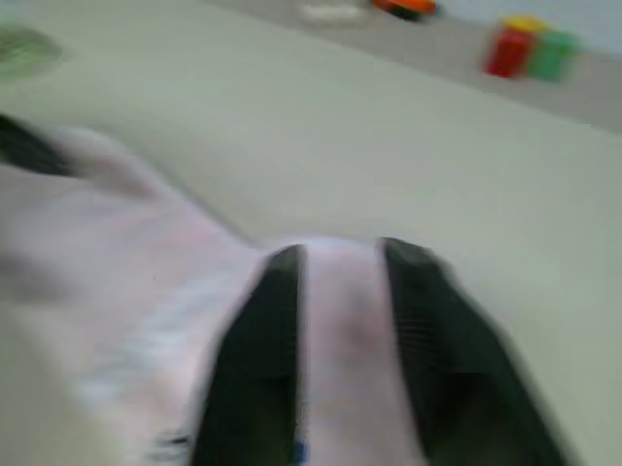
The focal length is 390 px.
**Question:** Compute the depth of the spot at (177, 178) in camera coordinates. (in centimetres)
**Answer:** 27.6 cm

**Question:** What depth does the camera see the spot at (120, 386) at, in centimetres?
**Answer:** 16.8 cm

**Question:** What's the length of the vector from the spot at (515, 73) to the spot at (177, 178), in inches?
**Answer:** 14.5 in

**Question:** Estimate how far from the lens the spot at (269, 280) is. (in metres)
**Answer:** 0.080 m

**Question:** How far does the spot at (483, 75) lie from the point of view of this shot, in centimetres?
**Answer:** 40.4 cm

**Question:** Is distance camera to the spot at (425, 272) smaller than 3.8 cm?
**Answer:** no

